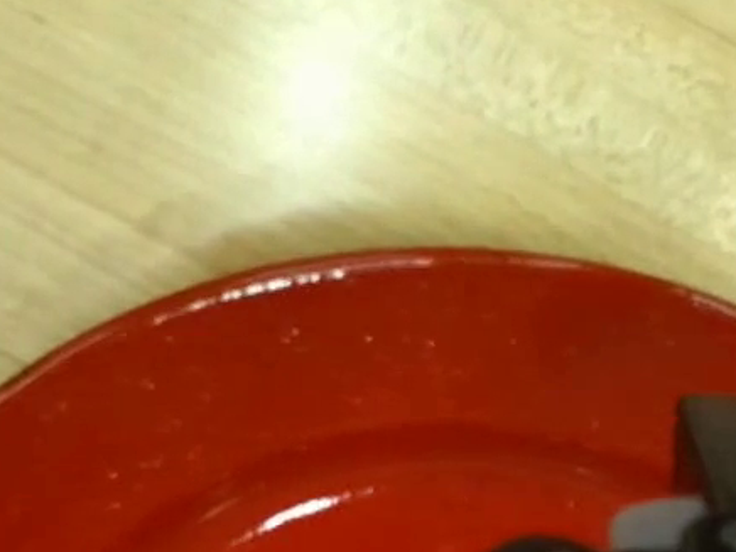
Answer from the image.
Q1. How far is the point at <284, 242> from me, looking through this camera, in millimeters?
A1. 232 millimeters.

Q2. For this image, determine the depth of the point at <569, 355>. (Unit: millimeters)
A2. 213 millimeters.

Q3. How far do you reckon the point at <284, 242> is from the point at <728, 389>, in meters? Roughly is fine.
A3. 0.08 meters.

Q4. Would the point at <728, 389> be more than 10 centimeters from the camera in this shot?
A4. Yep.

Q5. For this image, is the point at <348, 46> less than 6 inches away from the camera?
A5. Nope.

